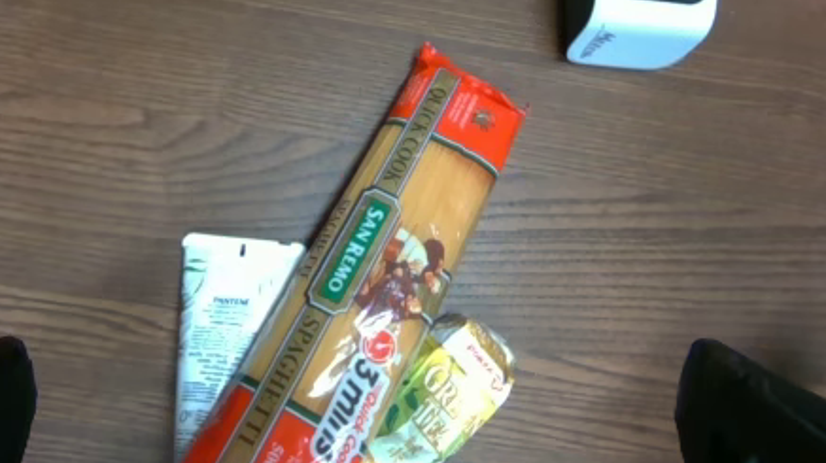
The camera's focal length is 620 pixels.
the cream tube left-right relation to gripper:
left
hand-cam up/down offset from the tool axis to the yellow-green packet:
down 19.4 cm
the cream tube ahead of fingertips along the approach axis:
23.3 cm
